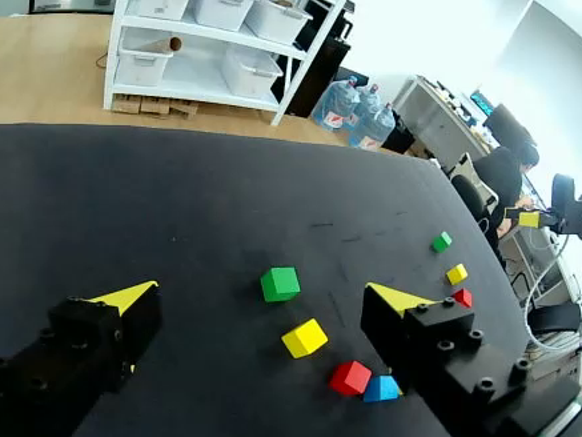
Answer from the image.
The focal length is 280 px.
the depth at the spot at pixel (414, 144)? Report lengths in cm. 300.1 cm
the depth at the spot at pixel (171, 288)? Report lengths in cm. 26.2 cm
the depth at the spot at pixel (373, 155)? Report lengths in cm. 65.3 cm
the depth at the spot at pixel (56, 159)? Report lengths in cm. 25.5 cm
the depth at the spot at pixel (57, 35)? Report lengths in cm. 131.9 cm
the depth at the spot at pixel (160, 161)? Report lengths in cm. 33.9 cm
